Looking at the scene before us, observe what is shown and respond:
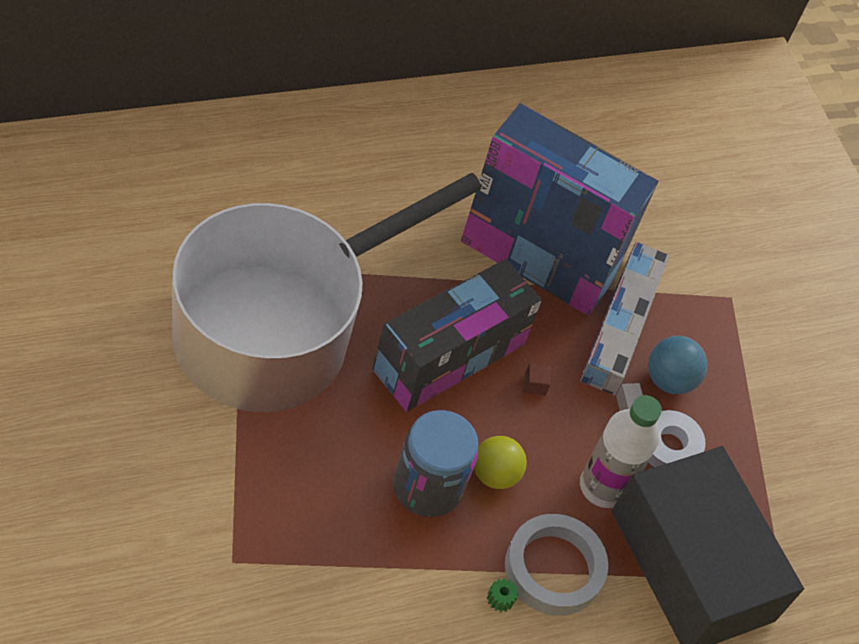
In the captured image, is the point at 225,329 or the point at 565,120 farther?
the point at 565,120

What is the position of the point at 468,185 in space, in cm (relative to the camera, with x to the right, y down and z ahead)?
(4.3, -15.1, 171.9)

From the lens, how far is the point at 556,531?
164.4 cm

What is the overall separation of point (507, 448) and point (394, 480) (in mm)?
125

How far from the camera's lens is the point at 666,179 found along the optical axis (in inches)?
77.35

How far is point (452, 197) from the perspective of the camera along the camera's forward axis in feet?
5.624

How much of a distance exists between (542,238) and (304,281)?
0.906 ft

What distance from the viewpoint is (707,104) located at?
2050 millimetres

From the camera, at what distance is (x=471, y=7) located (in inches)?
75.09

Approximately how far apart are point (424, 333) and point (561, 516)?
243 millimetres

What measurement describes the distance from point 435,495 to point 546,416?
202 millimetres

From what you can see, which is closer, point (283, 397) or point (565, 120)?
point (283, 397)

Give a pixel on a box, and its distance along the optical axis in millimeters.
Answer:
[556,208], 1721 millimeters

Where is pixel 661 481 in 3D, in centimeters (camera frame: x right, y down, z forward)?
(24.1, 16.6, 161.3)

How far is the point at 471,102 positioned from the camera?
1.982 metres

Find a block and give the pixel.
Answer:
(537,379)

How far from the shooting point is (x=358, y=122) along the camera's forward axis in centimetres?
193.2

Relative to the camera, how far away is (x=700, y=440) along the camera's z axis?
173.0 cm

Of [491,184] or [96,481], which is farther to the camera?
[491,184]
